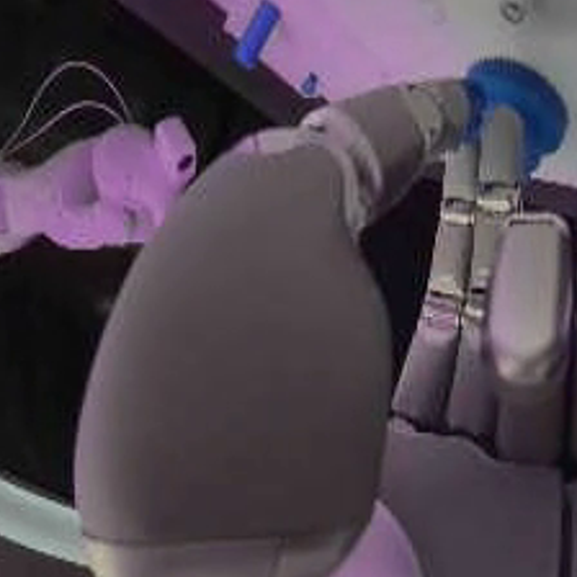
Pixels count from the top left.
Prompt: Along the viewing direction, how far away is the spot at (382, 37) (cm)?
Response: 19.1

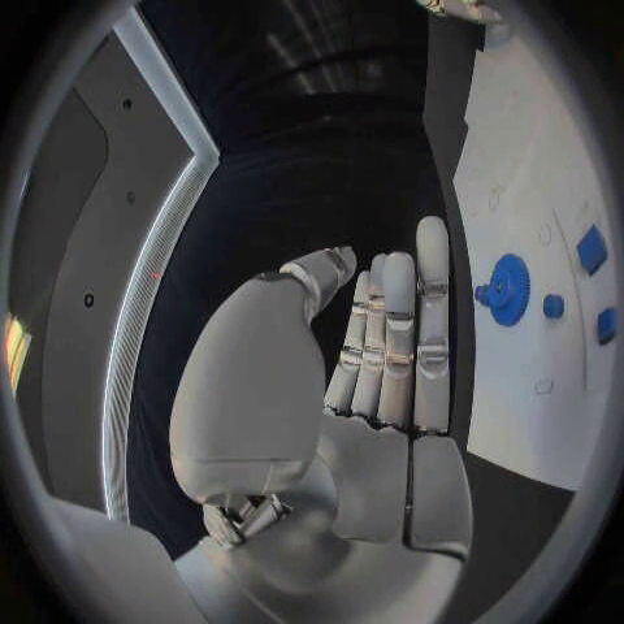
Prompt: Along the viewing direction, how far away is the spot at (254, 212) (cm)?
Response: 87.5

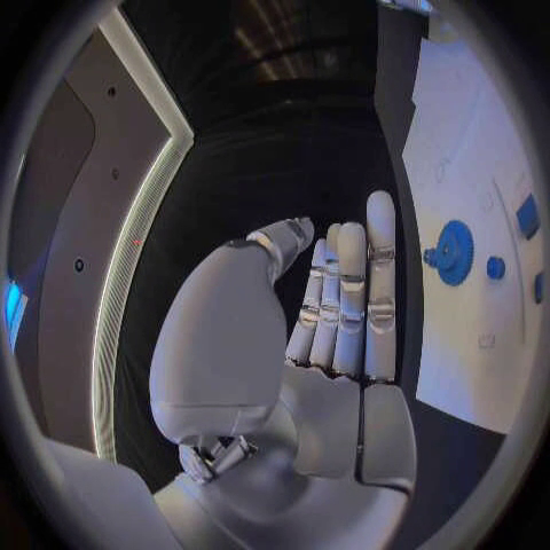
Prompt: Along the viewing direction, how far away is the spot at (246, 115) (cm)?
Response: 100.9

